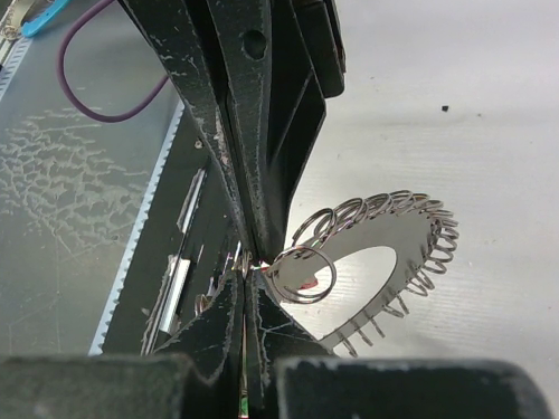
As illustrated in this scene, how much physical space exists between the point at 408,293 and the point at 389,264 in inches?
1.06

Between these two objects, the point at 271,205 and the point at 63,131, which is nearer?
the point at 271,205

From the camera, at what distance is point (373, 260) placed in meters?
0.355

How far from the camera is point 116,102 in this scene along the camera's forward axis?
549mm

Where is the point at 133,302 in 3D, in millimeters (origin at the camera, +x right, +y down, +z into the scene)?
(-139, 88, 404)

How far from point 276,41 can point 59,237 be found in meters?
0.414

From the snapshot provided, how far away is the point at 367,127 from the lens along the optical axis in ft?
1.367

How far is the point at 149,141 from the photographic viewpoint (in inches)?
19.59

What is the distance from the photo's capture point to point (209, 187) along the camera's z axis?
0.439 metres

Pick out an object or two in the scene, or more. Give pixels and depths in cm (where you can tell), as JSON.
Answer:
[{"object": "grey metal ledge", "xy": [62, 182], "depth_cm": 51.2}, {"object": "keyring", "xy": [395, 230]}]

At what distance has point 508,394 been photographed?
0.033 meters

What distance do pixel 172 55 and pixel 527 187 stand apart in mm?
304

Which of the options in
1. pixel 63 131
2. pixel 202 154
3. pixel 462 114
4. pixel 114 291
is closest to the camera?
pixel 462 114

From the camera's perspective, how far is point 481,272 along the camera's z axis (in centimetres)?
32.8

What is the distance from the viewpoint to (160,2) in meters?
0.136

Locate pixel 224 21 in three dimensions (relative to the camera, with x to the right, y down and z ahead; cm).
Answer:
(-1.7, -5.9, 13.7)

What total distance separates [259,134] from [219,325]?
3.14 inches

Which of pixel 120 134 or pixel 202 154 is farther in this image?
pixel 120 134
